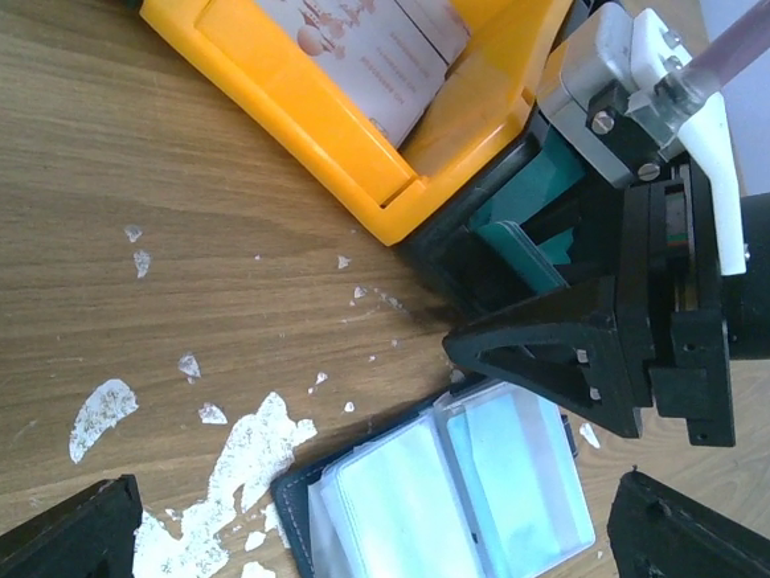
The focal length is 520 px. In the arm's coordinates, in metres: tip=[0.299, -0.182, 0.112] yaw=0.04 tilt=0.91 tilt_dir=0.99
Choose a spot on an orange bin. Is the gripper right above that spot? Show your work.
Orange bin: pixel (392, 188)
Where the gripper would land: (190, 486)
Error right in the picture ≈ 0.055 m
Error up in the picture ≈ 0.109 m
Picture right, in the arm's axes = (cos(yaw), sin(yaw)) = (cos(0.04), sin(0.04)) = (0.999, 0.040)
Picture up, in the arm's axes = (-sin(yaw), cos(yaw)) = (-0.040, 0.999)
Move = error right × picture right + error up × picture up = 0.055 × (0.999, 0.040) + 0.109 × (-0.040, 0.999) = (0.051, 0.111) m
Goal = tip + move = (0.299, -0.182) + (0.051, 0.111) = (0.350, -0.071) m
Distance to move = √(0.051² + 0.111²) = 0.122 m
Lined up (within 0.02 m)? 0.122 ≥ 0.02, so no
